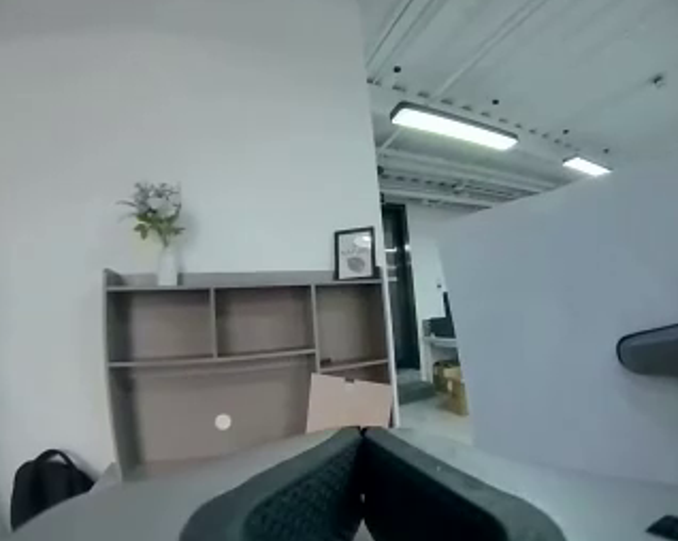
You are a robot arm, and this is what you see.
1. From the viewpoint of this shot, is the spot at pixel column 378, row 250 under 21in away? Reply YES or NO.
NO
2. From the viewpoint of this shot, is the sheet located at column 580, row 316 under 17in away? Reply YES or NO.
YES
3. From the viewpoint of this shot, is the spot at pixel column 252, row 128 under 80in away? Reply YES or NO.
YES
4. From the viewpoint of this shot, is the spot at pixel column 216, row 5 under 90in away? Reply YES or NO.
YES
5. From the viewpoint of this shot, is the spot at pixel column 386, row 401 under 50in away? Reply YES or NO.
YES
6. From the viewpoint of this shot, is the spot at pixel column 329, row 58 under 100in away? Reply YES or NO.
YES
